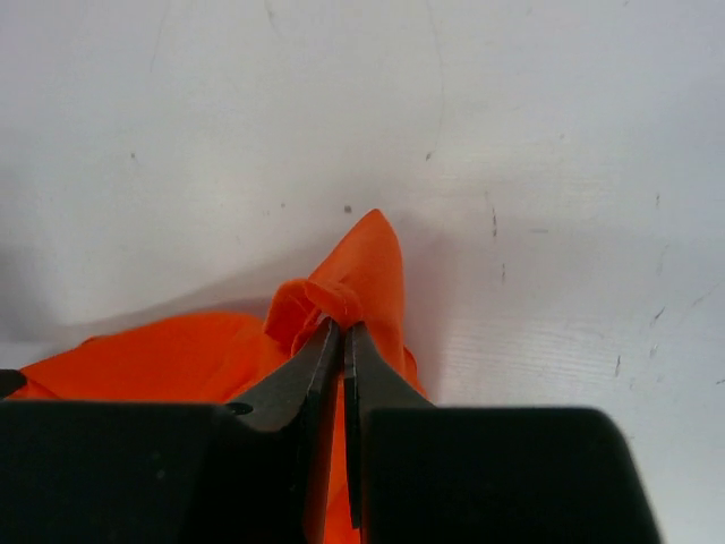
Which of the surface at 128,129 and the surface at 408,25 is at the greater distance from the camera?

the surface at 128,129

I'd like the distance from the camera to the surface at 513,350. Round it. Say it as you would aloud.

thirteen inches

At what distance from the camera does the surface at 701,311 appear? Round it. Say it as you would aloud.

twelve inches

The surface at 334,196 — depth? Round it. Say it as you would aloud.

fourteen inches

